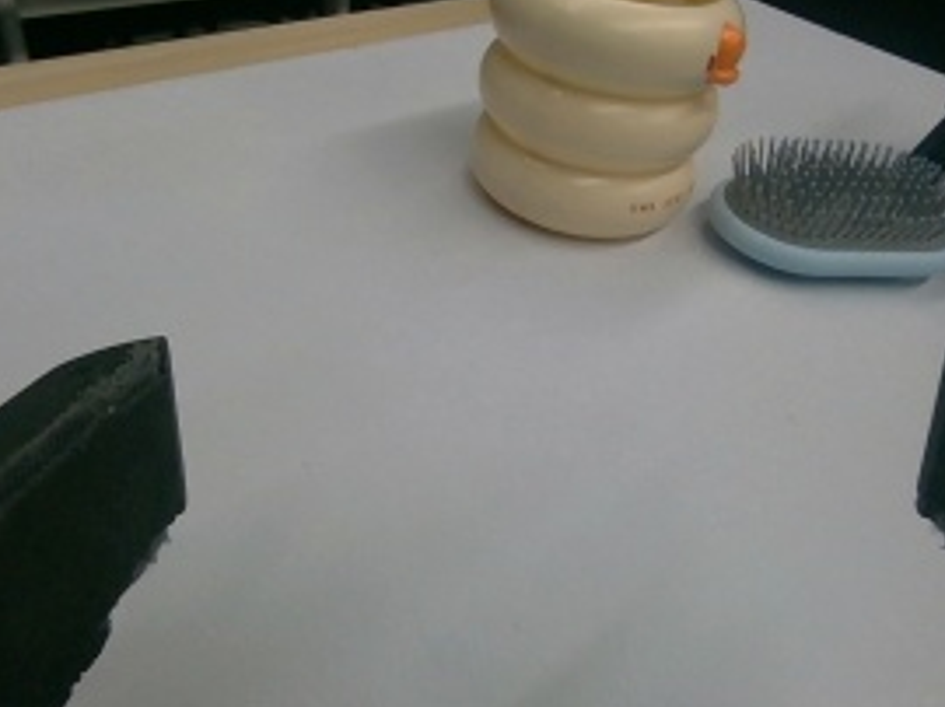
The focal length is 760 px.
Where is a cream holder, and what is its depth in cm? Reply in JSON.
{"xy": [621, 26], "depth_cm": 27.1}
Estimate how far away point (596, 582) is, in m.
0.204
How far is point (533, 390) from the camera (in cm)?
25.7
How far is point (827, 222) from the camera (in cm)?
32.5
